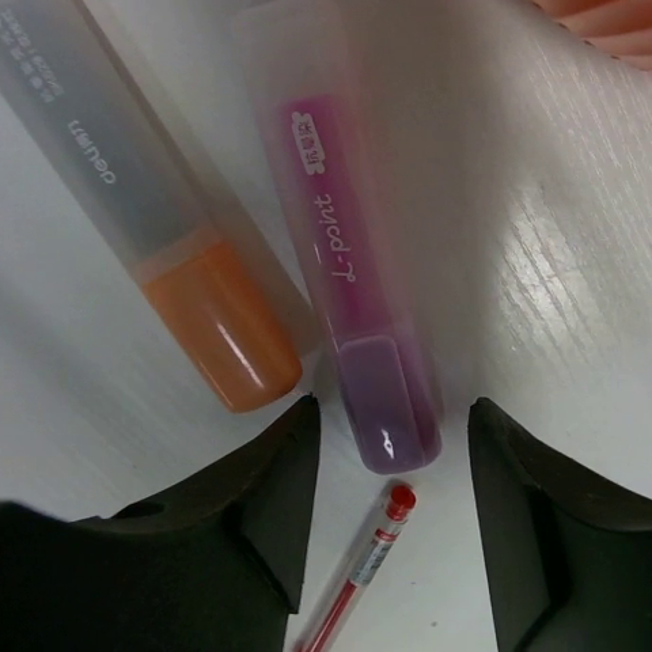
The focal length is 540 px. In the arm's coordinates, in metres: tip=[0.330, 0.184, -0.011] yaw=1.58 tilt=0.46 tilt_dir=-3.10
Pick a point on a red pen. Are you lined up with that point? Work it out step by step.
Red pen: at (383, 535)
Spot straight below the gripper: (393, 410)
Offset right in the image ≈ -0.003 m
Offset up in the image ≈ -0.046 m
Image right, in the arm's axes = (cos(yaw), sin(yaw)) = (cos(1.58), sin(1.58)) = (-0.009, 1.000)
Image up, in the arm's axes = (-sin(yaw), cos(yaw)) = (-1.000, -0.009)
Move = offset right × image right + offset up × image up = -0.003 × (-0.009, 1.000) + (-0.046) × (-1.000, -0.009) = (0.046, -0.003) m
Target = tip + move = (0.330, 0.184) + (0.046, -0.003) = (0.376, 0.181) m
Length of the move = √(0.046² + (-0.003)²) = 0.046 m
Lined up (within 0.02 m)? 0.046 ≥ 0.02, so no
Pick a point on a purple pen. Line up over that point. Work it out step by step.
Purple pen: at (290, 40)
Spot straight below the gripper: (393, 410)
Offset right in the image ≈ -0.021 m
Offset up in the image ≈ 0.092 m
Image right, in the arm's axes = (cos(yaw), sin(yaw)) = (cos(1.58), sin(1.58)) = (-0.009, 1.000)
Image up, in the arm's axes = (-sin(yaw), cos(yaw)) = (-1.000, -0.009)
Move = offset right × image right + offset up × image up = -0.021 × (-0.009, 1.000) + 0.092 × (-1.000, -0.009) = (-0.092, -0.022) m
Target = tip + move = (0.330, 0.184) + (-0.092, -0.022) = (0.238, 0.162) m
Length of the move = √((-0.092)² + (-0.022)²) = 0.095 m
Lined up already (within 0.02 m)? 0.095 ≥ 0.02, so no
